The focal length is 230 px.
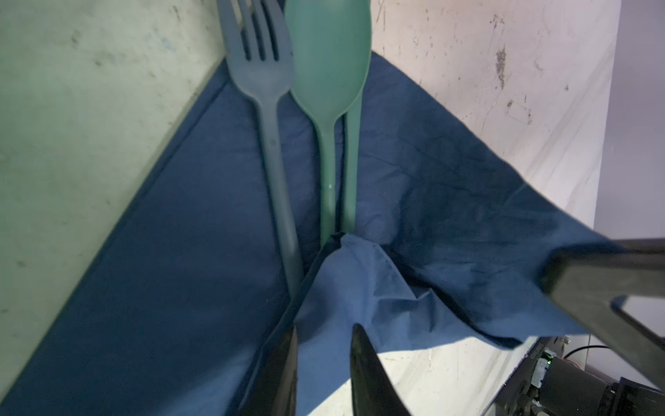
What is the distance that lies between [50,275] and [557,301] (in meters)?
0.163

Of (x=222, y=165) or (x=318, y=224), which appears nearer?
(x=222, y=165)

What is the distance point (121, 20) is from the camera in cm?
7.0

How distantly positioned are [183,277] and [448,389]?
9.58 inches

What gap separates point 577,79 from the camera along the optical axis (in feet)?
0.923

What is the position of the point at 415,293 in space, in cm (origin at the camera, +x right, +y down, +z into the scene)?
(4.8, 4.4, 12.5)

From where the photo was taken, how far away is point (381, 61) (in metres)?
0.118

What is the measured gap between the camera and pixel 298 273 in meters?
0.101

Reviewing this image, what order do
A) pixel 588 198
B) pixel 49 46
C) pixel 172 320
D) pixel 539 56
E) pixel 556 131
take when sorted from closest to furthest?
pixel 49 46 → pixel 172 320 → pixel 539 56 → pixel 556 131 → pixel 588 198

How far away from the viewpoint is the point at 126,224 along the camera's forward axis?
0.076 meters

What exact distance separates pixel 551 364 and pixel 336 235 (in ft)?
1.351

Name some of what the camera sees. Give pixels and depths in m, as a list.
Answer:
- fork [262,83]: 0.081 m
- spoon [329,61]: 0.095 m

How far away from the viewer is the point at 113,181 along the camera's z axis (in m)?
0.074

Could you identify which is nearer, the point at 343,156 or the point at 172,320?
the point at 172,320

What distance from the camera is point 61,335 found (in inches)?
2.79

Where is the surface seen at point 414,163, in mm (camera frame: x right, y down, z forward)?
(48, -21, 127)

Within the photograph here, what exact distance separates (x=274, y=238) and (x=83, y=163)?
0.064 meters

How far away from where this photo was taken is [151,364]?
3.25 inches
